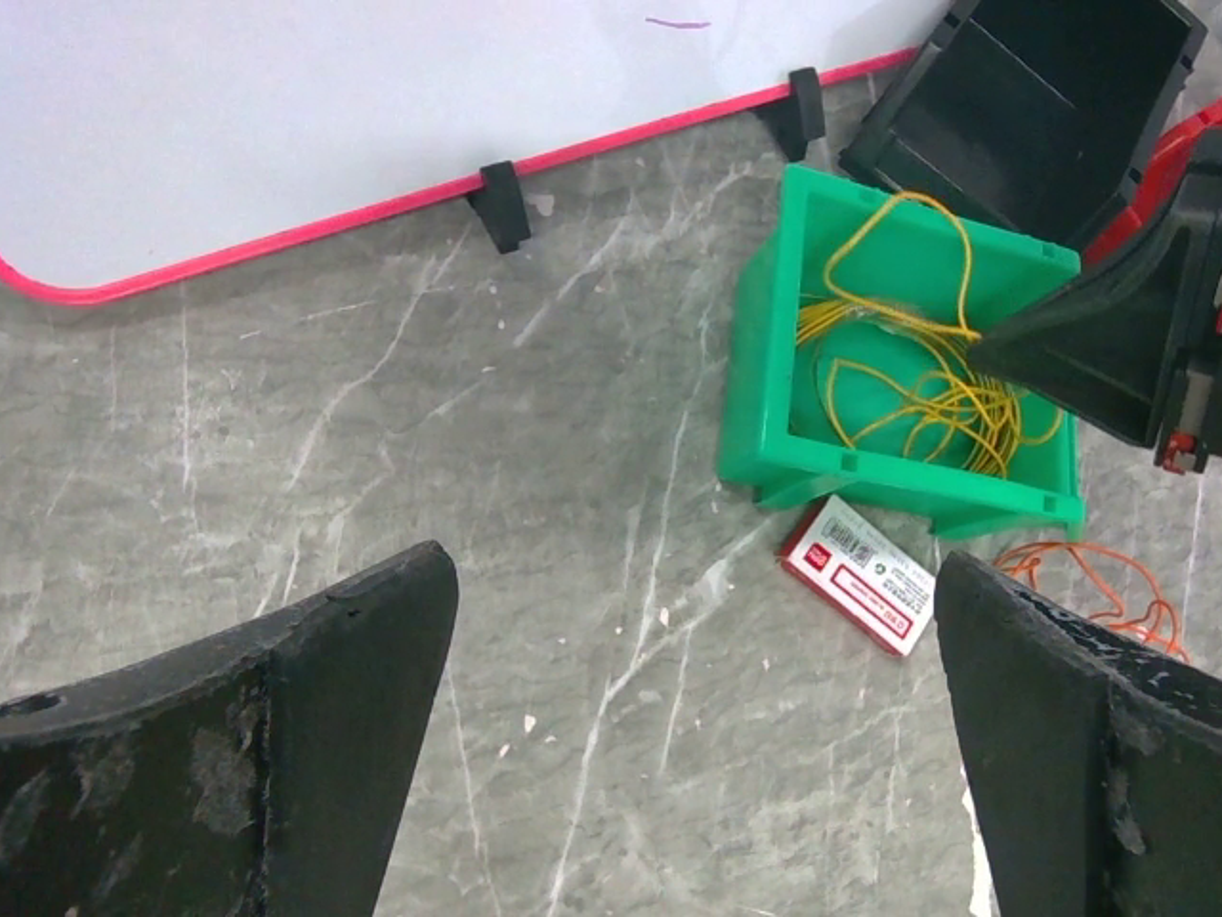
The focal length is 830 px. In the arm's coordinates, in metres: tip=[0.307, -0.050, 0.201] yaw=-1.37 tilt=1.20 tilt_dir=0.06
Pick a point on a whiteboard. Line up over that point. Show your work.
Whiteboard: pixel (163, 134)
Spot straight below the gripper: (542, 637)
Gap right in the picture: about -0.148 m
Gap up in the picture: about 0.158 m
Picture right, in the arm's axes = (cos(yaw), sin(yaw)) = (cos(-1.37), sin(-1.37)) = (0.199, -0.980)
Picture up, in the arm's axes = (-sin(yaw), cos(yaw)) = (0.980, 0.199)
Move = gap right * picture right + gap up * picture up = -0.148 * (0.199, -0.980) + 0.158 * (0.980, 0.199) = (0.125, 0.176) m
Goal = tip + move = (0.307, -0.050) + (0.125, 0.176) = (0.432, 0.126) m
Length of the move = sqrt(0.125^2 + 0.176^2) = 0.216 m
Lined up already (within 0.02 m)? 0.216 >= 0.02, so no
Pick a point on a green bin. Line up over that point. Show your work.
Green bin: pixel (904, 266)
Spot straight below the gripper: (542, 637)
Gap right in the picture: about 0.138 m
Gap up in the picture: about 0.163 m
Picture right, in the arm's axes = (cos(yaw), sin(yaw)) = (cos(-1.37), sin(-1.37)) = (0.199, -0.980)
Picture up, in the arm's axes = (-sin(yaw), cos(yaw)) = (0.980, 0.199)
Move = gap right * picture right + gap up * picture up = 0.138 * (0.199, -0.980) + 0.163 * (0.980, 0.199) = (0.187, -0.103) m
Goal = tip + move = (0.307, -0.050) + (0.187, -0.103) = (0.494, -0.153) m
Length of the move = sqrt(0.187^2 + (-0.103)^2) = 0.213 m
Lined up already (within 0.02 m)? 0.213 >= 0.02, so no
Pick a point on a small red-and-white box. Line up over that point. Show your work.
Small red-and-white box: pixel (842, 558)
Spot straight below the gripper: (542, 637)
Gap right in the picture: about 0.124 m
Gap up in the picture: about 0.037 m
Picture right, in the arm's axes = (cos(yaw), sin(yaw)) = (cos(-1.37), sin(-1.37)) = (0.199, -0.980)
Picture up, in the arm's axes = (-sin(yaw), cos(yaw)) = (0.980, 0.199)
Move = gap right * picture right + gap up * picture up = 0.124 * (0.199, -0.980) + 0.037 * (0.980, 0.199) = (0.061, -0.114) m
Goal = tip + move = (0.307, -0.050) + (0.061, -0.114) = (0.368, -0.164) m
Length of the move = sqrt(0.061^2 + (-0.114)^2) = 0.129 m
Lined up already (within 0.02 m)? 0.129 >= 0.02, so no
